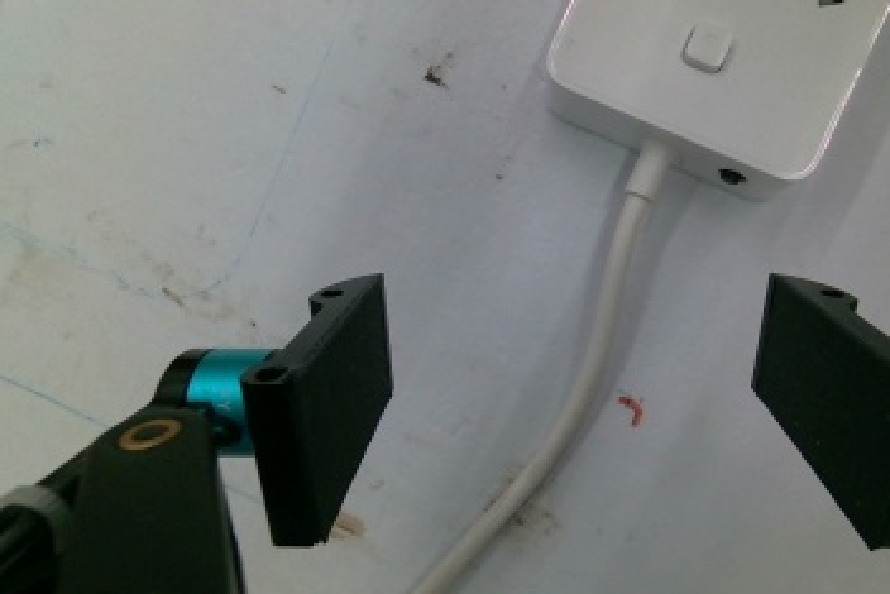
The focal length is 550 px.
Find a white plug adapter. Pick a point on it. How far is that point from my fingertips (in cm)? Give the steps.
Where the fingertips would meet: at (572, 339), depth ~ 11.4 cm
White plug adapter: at (716, 77), depth ~ 15.9 cm
Ahead = object depth - fingertip depth = 15.9 - 11.4 = 4.5 cm
Right of the fingertips ~ 4.6 cm
Down from the fingertips ~ -7.3 cm
Distance = sqrt(ahead**2 + right**2 + down**2) = sqrt(4.5**2 + 4.6**2 + (-7.3)**2) = 9.7 cm
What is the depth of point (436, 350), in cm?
19.6
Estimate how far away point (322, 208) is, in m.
0.199
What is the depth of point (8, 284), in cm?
20.9
